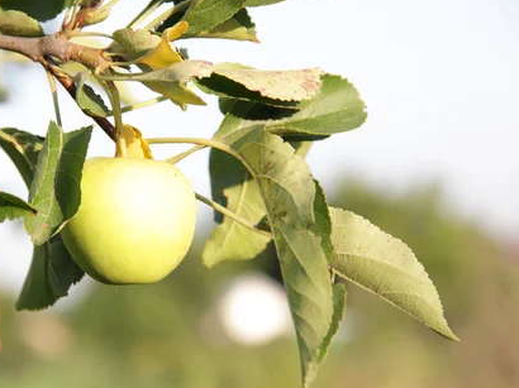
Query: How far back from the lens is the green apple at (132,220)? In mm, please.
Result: Its depth is about 623 millimeters.
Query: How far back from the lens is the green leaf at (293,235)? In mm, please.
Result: Its depth is about 603 millimeters.
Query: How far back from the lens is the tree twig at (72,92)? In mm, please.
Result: Its depth is about 631 millimeters.
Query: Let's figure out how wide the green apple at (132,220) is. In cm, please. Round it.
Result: My estimate is 6 centimeters.
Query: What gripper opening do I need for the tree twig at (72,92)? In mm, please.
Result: Maybe 4 millimeters.
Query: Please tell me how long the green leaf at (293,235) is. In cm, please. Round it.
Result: Approximately 12 centimeters.
